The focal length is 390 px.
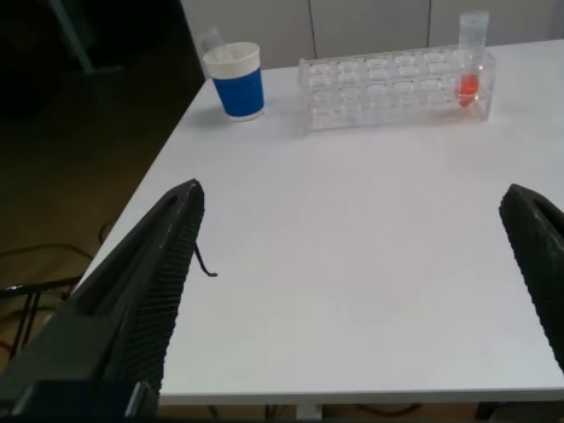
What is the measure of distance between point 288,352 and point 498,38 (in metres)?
1.23

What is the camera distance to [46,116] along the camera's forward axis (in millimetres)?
2649

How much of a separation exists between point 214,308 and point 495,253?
0.24 meters

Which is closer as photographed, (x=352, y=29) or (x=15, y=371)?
(x=15, y=371)

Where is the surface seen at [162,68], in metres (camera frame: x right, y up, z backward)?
(-0.864, 1.047, -2.918)

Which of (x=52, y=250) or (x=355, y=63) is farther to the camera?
(x=52, y=250)

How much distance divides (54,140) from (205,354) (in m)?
2.48

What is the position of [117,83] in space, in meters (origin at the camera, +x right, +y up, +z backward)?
(-1.151, 0.902, -2.847)

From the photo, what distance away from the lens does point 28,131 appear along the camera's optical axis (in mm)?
2541

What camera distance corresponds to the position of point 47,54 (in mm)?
2953

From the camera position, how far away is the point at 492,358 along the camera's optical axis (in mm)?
257

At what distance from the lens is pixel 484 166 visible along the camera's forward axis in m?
0.41

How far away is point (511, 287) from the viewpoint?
29.4cm

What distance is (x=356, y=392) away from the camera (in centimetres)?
26.2

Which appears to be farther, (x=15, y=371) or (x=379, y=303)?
(x=379, y=303)

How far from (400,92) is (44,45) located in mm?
3229

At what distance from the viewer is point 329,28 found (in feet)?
4.35

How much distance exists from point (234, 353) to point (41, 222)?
181.2 cm

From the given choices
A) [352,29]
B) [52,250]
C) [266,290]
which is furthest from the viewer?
[52,250]

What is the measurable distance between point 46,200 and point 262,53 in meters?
1.29

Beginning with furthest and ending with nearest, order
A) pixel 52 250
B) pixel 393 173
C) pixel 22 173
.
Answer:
pixel 22 173
pixel 52 250
pixel 393 173

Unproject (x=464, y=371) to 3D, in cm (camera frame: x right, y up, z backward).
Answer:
(12.4, -10.9, -25.5)

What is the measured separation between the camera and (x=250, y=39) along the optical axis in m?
1.32
